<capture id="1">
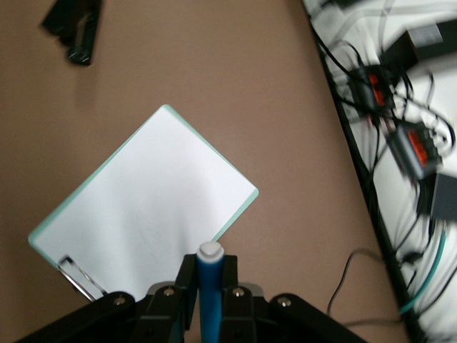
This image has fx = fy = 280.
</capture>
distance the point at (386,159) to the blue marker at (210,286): 17.6 inches
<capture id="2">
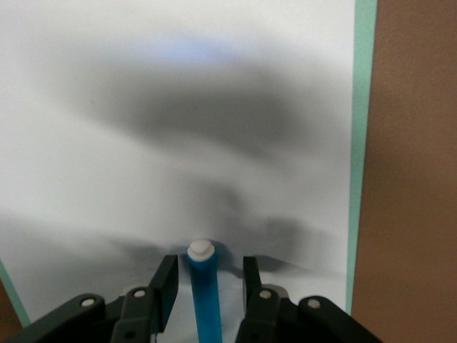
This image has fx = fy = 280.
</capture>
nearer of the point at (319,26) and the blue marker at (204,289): the point at (319,26)
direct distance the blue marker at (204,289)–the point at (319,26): 5.8 inches
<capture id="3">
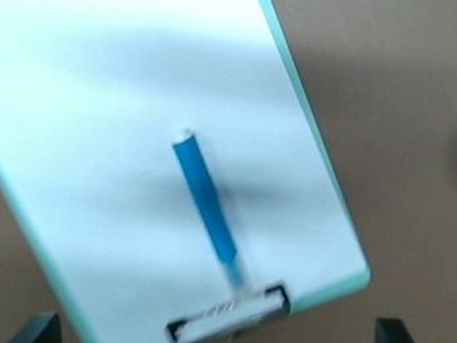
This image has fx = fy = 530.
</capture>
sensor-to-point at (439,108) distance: 14.3 inches
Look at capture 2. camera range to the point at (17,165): 5.8 inches
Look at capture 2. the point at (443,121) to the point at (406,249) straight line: 3.0 inches
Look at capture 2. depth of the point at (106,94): 5.3 inches
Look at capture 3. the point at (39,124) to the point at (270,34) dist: 6.7 inches
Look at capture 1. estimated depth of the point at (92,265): 17.0 inches
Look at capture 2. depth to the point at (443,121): 5.4 inches
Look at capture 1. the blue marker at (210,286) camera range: 6.3 inches
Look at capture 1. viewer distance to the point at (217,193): 18.2 inches
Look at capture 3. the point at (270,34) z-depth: 13.8 inches
